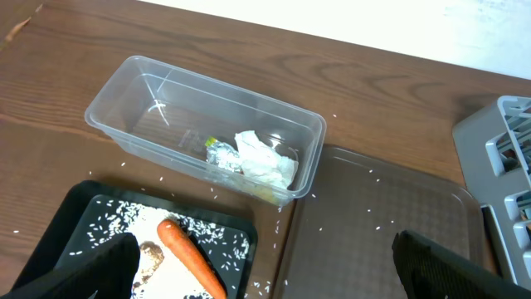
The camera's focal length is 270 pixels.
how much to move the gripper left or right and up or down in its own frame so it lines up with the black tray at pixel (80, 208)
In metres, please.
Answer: It's 0.272 metres left and 0.176 metres down.
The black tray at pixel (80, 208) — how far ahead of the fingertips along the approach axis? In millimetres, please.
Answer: 239 millimetres from the fingertips.
